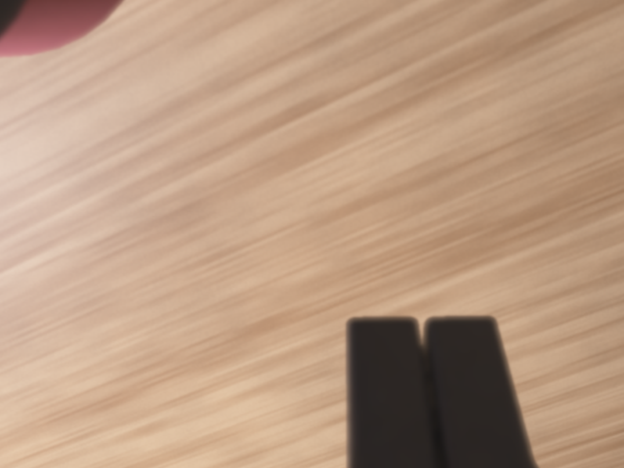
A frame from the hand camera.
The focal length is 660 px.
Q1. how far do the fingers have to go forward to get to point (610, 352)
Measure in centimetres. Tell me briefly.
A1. About 9.4 centimeters along the axis.

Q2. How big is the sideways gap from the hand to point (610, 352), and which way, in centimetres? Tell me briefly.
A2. 8.1 centimeters to the right, roughly.

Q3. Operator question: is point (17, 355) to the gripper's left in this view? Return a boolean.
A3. true

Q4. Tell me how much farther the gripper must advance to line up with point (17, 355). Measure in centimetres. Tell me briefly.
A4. Something like 8.7 centimeters.

